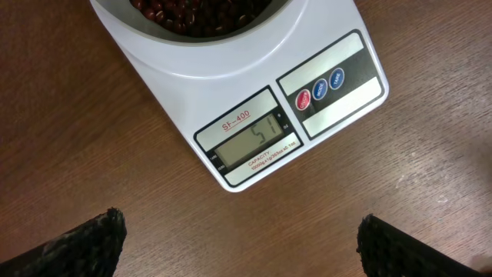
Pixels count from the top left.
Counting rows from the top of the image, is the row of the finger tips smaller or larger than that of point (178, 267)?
Smaller
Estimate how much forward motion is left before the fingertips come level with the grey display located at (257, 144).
103 mm
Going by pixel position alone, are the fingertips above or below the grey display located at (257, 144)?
Below
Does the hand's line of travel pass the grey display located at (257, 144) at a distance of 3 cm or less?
Yes
